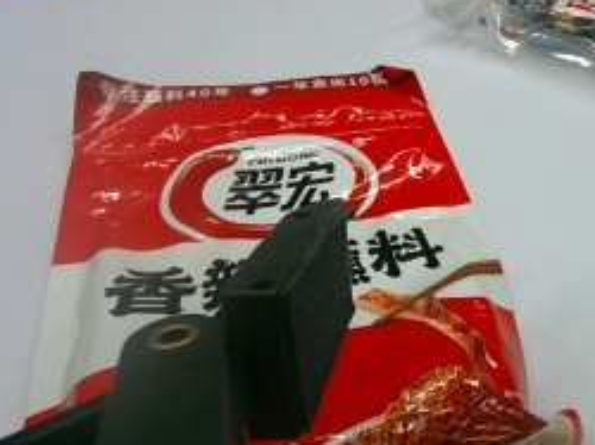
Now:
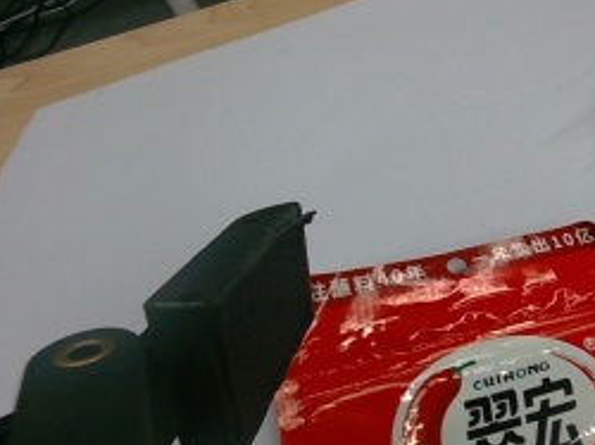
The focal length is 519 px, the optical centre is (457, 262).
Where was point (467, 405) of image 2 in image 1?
[237, 173]
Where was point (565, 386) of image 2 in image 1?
[328, 167]
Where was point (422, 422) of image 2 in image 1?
[189, 178]
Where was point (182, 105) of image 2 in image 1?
[67, 1]
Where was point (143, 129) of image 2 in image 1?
[27, 12]
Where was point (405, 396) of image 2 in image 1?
[181, 163]
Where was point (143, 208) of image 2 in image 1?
[7, 57]
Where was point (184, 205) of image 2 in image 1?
[44, 57]
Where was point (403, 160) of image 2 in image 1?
[246, 38]
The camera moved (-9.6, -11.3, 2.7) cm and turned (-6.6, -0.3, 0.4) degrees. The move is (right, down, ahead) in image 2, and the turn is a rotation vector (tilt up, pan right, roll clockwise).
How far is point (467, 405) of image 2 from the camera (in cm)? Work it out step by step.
Same point in image 1: (237, 173)
Lens distortion: small
With the camera's turn undone = (237, 173) rotated by (6.6, 0.3, -0.4) degrees = (234, 112)
Shift in y = 112 - 405 = -293 px
Pixels from centre = 112 - 262 = -150 px
Depth = (focal length * move down - pixels from centre * move ahead) / shift = (519 * (-11.3) - (-150) * 2.7) / (-293) = (-5864.7 - (-405)) / (-293) = -5459.7 / (-293) = 18.6 cm
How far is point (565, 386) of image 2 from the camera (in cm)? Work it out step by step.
Same point in image 1: (328, 167)
Lens distortion: small
With the camera's turn undone = (328, 167) rotated by (6.6, 0.3, -0.4) degrees = (326, 105)
Shift in y = 105 - 386 = -281 px
Pixels from centre = 105 - 262 = -157 px
Depth = (focal length * move down - pixels from centre * move ahead) / shift = (519 * (-11.3) - (-157) * 2.7) / (-281) = (-5864.7 - (-423.9)) / (-281) = -5440.8 / (-281) = 19.4 cm
